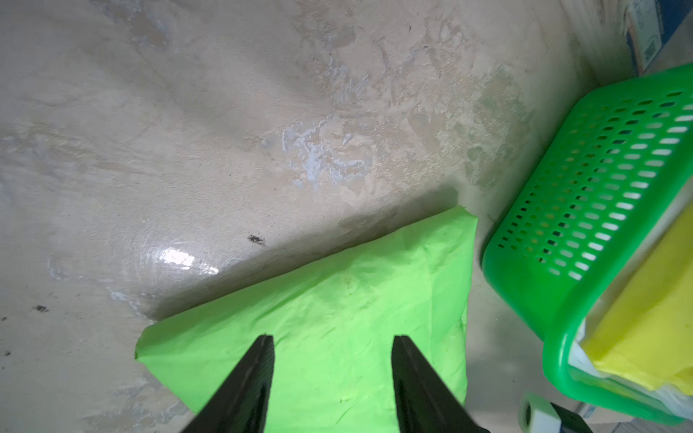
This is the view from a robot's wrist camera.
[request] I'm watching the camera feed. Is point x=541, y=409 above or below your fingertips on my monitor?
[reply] Below.
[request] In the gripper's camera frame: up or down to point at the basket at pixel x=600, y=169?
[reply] Up.
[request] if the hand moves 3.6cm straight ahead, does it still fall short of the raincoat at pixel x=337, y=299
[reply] Yes.
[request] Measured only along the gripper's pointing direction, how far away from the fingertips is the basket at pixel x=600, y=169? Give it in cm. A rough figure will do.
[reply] 12cm.
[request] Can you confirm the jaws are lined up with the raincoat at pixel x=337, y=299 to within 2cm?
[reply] No.
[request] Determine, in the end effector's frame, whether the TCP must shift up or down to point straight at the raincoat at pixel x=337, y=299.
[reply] Down.
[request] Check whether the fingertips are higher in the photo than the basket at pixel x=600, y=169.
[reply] No.
